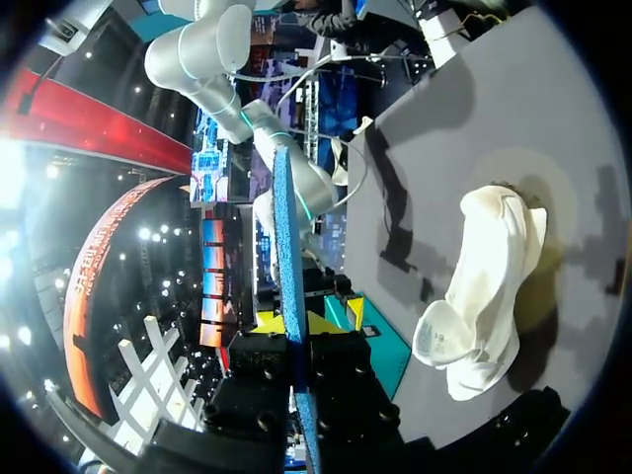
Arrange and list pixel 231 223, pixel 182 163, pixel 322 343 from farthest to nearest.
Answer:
pixel 231 223
pixel 182 163
pixel 322 343

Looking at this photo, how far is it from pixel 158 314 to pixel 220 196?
4.656 meters

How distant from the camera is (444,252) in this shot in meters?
0.323

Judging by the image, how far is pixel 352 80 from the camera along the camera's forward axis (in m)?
1.997

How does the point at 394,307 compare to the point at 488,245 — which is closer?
the point at 488,245

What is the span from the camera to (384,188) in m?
0.573

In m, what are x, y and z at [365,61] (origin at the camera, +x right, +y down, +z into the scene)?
(0.707, -2.169, 1.847)

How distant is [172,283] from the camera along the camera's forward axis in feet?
16.786

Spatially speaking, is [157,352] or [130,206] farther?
[157,352]

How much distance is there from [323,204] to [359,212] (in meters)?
0.417

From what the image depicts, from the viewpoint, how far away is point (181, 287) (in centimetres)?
548.4

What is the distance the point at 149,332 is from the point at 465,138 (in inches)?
230.53

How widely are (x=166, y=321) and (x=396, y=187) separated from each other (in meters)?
6.584

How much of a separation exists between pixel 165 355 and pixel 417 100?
6245 mm

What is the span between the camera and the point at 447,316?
17.0cm

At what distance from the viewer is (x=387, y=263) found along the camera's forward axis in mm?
553

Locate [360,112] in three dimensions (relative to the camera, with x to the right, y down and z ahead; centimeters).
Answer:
(62.1, -148.5, 212.9)

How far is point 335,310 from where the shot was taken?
59.2 centimetres

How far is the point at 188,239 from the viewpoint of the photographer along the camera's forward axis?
18.959ft

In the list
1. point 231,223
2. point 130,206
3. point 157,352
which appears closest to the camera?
point 130,206

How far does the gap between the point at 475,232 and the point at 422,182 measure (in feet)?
0.822

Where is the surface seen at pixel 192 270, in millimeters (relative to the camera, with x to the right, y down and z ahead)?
(-3762, 1084, 5943)

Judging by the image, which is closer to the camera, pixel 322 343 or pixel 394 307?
pixel 322 343
